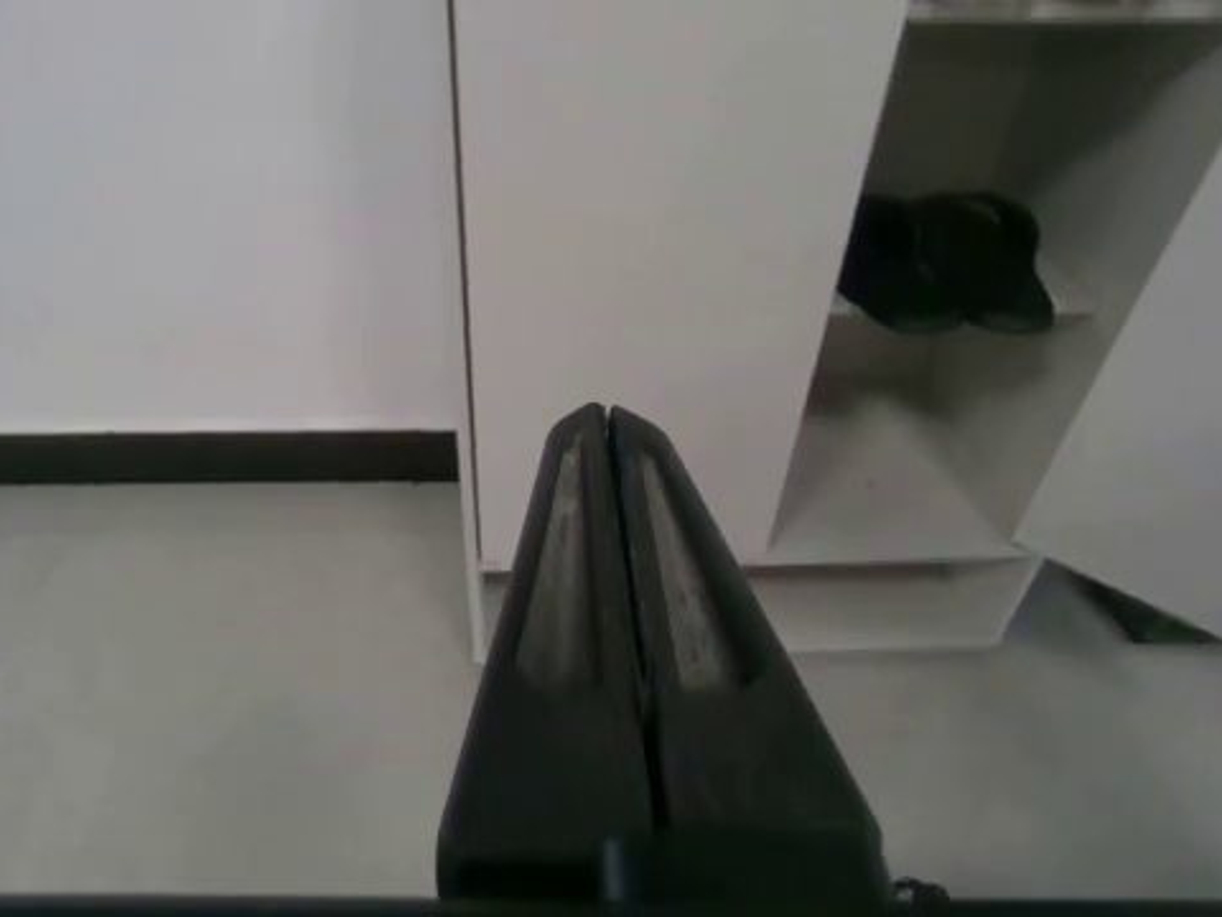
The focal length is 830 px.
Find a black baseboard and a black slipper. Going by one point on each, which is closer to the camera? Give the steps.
Black baseboard: pixel (357, 454), depth ≈ 92.3 cm
Black slipper: pixel (976, 227), depth ≈ 66.2 cm
Compare the depths: 66.2 < 92.3
Answer: black slipper
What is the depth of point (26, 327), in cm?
81.6
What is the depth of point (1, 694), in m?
0.723
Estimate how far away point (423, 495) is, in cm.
91.6
